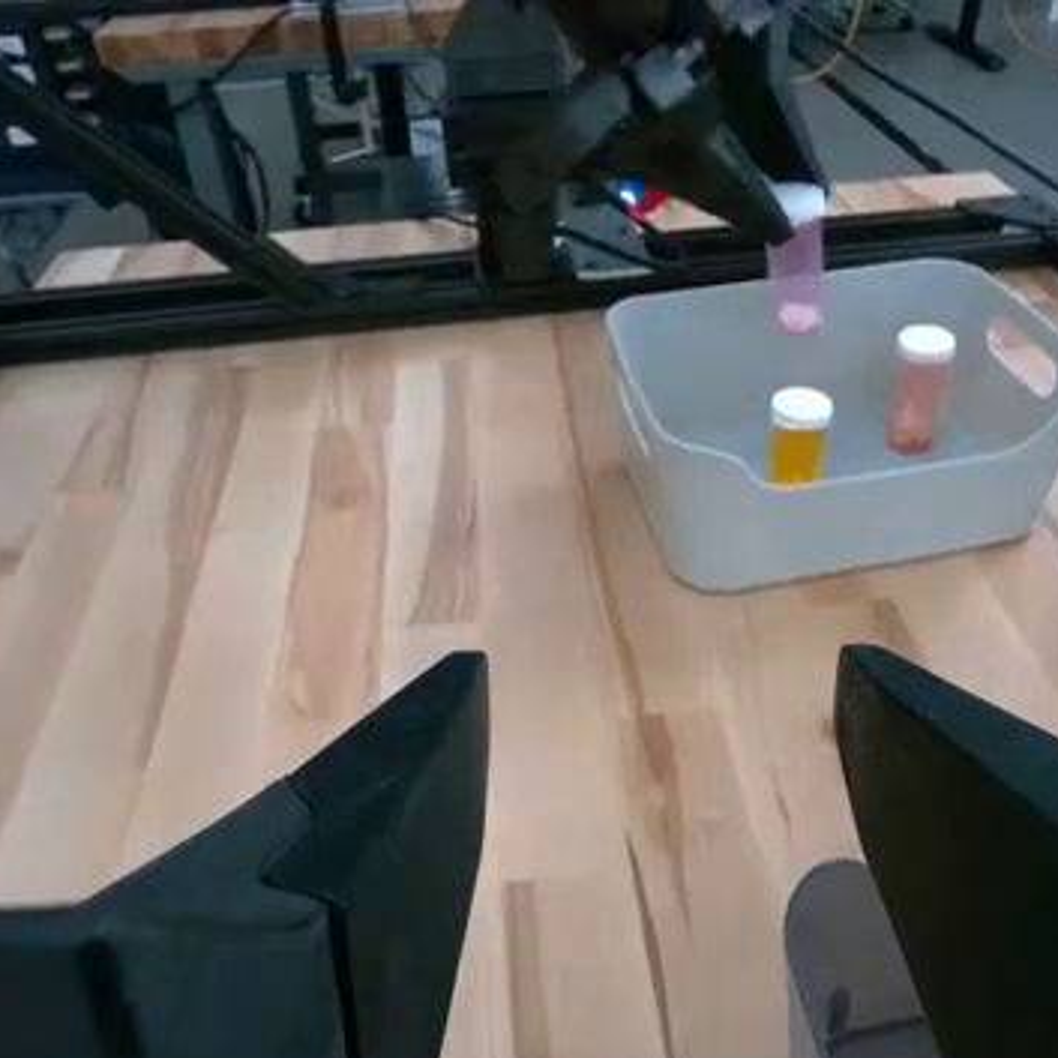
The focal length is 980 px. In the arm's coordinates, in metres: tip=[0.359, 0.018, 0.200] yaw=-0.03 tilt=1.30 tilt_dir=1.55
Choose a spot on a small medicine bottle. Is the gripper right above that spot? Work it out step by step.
Small medicine bottle: pixel (795, 274)
Going straight down, the gripper lands: below the image
Error right in the image ≈ 0.074 m
Error up in the image ≈ 0.324 m
Image right, in the arm's axes = (cos(yaw), sin(yaw)) = (cos(-0.03), sin(-0.03)) = (1.000, -0.030)
Image up, in the arm's axes = (-sin(yaw), cos(yaw)) = (0.030, 1.000)
Move = error right * image right + error up * image up = 0.074 * (1.000, -0.030) + 0.324 * (0.030, 1.000) = (0.084, 0.322) m
Goal = tip + move = (0.359, 0.018) + (0.084, 0.322) = (0.443, 0.340) m
Distance to move = sqrt(0.084^2 + 0.322^2) = 0.333 m
Lined up (within 0.02 m)? 0.333 >= 0.02, so no
